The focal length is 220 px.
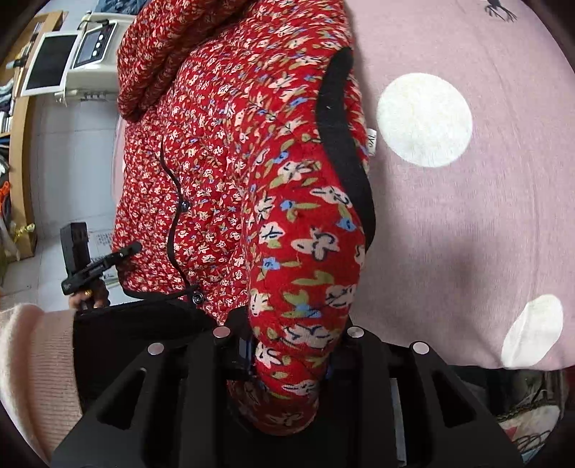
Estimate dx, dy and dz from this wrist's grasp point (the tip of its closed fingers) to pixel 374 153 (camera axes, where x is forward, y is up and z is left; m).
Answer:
(0.014, 0.097, -0.063)

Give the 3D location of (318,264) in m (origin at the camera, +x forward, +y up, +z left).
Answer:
(0.067, -0.008, -0.010)

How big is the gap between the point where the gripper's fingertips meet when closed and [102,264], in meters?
0.439

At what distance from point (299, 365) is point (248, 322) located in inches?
1.18

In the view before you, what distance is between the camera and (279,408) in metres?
0.071

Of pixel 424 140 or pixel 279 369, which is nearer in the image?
pixel 279 369

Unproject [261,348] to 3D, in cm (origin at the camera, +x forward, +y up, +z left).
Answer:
(7.3, -4.1, 0.9)

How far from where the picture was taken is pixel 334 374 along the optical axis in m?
0.067

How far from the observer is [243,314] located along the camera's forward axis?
0.310 feet

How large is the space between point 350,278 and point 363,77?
0.521ft

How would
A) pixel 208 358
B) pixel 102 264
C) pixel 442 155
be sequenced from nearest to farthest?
pixel 208 358, pixel 442 155, pixel 102 264

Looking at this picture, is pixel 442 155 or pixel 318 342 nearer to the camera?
pixel 318 342

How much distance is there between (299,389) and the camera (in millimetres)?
68

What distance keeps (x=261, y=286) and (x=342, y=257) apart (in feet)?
0.093

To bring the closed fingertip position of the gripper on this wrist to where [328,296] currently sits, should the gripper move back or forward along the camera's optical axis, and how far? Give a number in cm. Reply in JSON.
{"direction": "back", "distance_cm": 6.2}

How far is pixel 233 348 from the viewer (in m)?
0.077

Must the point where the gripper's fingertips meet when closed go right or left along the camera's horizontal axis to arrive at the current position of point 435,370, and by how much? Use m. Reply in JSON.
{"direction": "right", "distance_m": 0.049}

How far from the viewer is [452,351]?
116 millimetres

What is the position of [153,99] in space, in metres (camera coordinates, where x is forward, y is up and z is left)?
(0.280, 0.242, 0.234)

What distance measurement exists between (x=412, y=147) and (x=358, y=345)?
129mm

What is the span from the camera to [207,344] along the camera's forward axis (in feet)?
0.235

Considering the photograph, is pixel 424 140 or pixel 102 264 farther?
pixel 102 264

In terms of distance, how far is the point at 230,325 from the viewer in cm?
8.6

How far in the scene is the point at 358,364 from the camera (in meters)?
0.064

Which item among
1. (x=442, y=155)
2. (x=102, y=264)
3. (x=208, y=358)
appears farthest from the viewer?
(x=102, y=264)

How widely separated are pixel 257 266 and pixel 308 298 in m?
0.021

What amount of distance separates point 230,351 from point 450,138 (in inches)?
6.73
